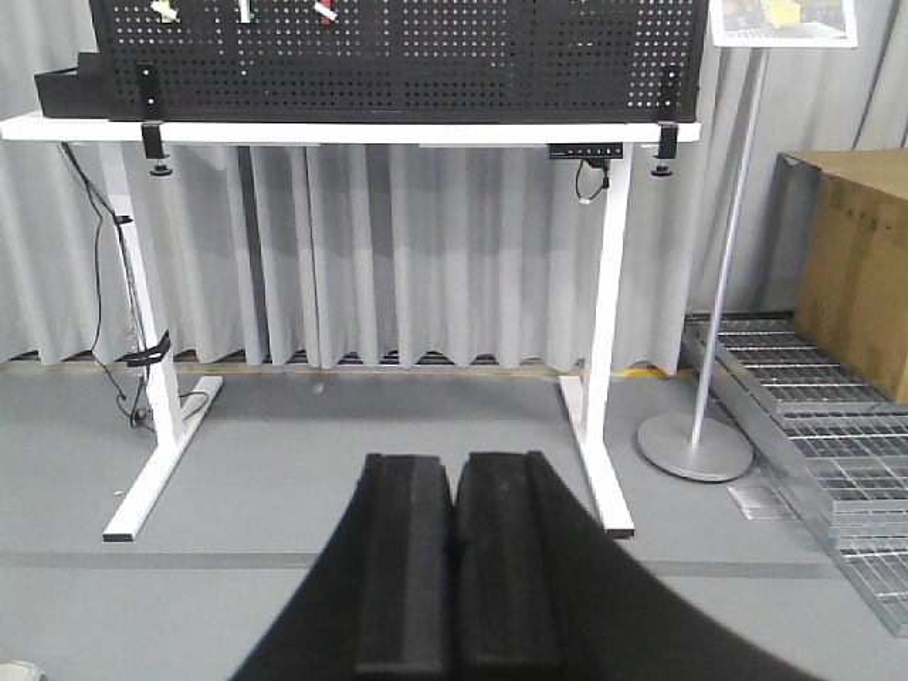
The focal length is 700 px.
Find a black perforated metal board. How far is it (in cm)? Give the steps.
Pixel: (399, 60)
Endpoints: (102, 61), (698, 61)
Size in the image = 698 - 102 = 596 px
True size: about 98.7 cm
Depth = focal length * true size / size in the image = 700 * 98.7 / 596 = 115.9 cm
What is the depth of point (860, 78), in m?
2.007
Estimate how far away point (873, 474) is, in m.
1.527
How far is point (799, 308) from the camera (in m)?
1.993
